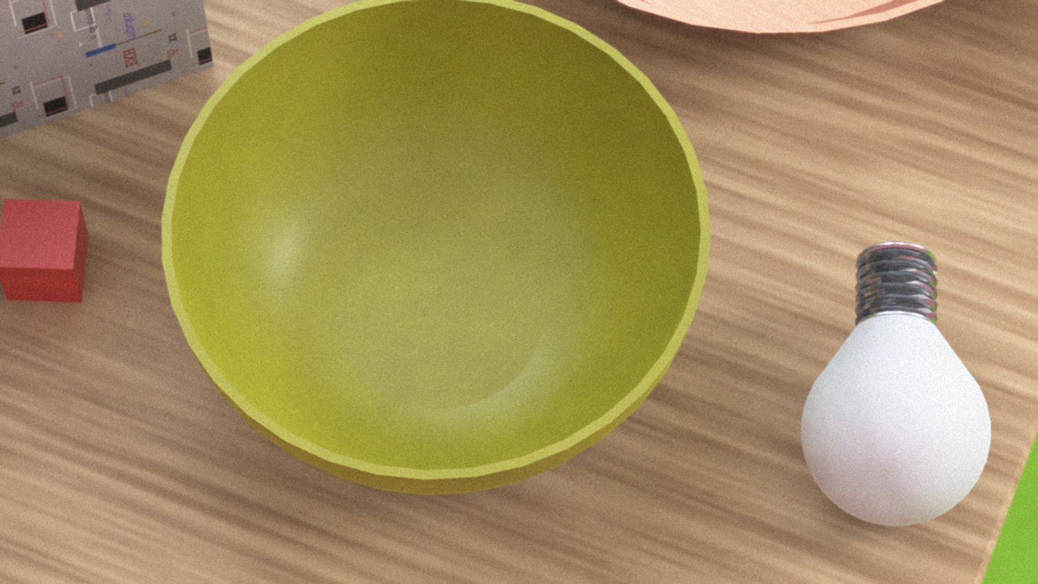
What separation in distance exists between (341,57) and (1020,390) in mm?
241

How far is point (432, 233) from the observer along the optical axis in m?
1.06

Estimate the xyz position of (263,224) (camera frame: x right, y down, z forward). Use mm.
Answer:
(-82, -22, 1047)

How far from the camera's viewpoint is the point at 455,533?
102.3 cm

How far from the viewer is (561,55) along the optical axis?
3.407 ft

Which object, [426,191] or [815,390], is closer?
[815,390]

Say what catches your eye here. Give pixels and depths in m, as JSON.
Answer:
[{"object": "bowl", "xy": [436, 241], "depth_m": 1.063}, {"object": "bulb", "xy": [896, 401], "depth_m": 0.980}]

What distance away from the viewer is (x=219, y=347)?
1010 millimetres

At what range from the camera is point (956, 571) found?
1018mm

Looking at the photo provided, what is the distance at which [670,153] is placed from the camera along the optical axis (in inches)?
40.14

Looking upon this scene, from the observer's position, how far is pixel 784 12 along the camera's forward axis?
3.614ft

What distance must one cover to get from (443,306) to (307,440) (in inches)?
2.91

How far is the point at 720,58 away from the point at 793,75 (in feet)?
0.08

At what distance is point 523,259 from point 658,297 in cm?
5.7

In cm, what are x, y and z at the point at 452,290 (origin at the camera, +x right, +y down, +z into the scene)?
(-2.1, 0.0, 105.5)

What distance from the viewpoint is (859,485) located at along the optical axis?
3.236 feet

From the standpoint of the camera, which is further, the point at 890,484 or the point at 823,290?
the point at 823,290

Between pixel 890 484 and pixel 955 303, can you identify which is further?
pixel 955 303
